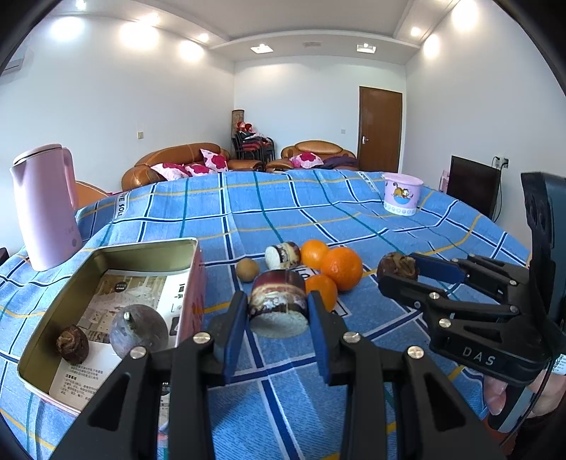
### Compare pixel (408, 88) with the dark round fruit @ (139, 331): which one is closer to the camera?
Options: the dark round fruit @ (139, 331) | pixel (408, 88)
the dark round fruit @ (139, 331)

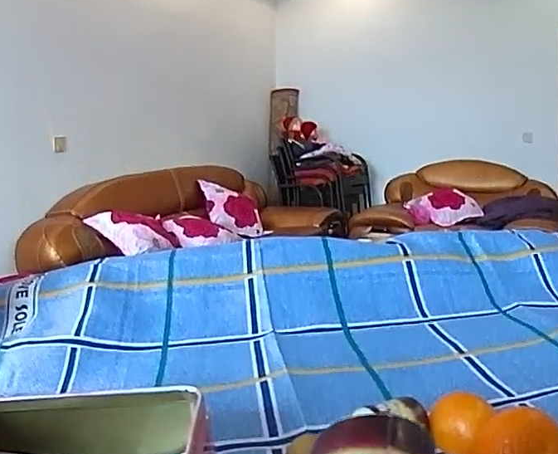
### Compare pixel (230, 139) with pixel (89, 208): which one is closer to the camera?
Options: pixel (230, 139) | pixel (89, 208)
pixel (89, 208)

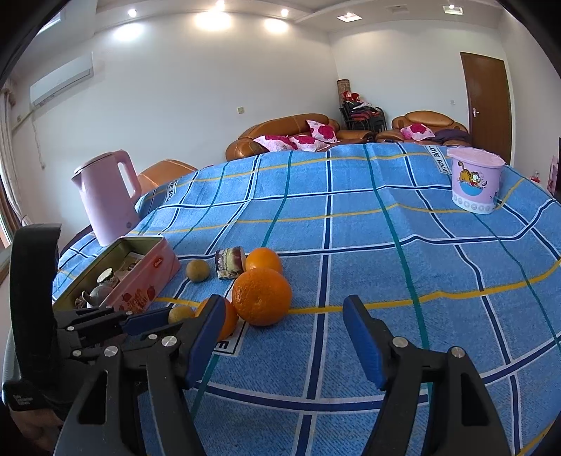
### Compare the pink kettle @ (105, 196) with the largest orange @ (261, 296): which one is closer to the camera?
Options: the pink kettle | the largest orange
the largest orange

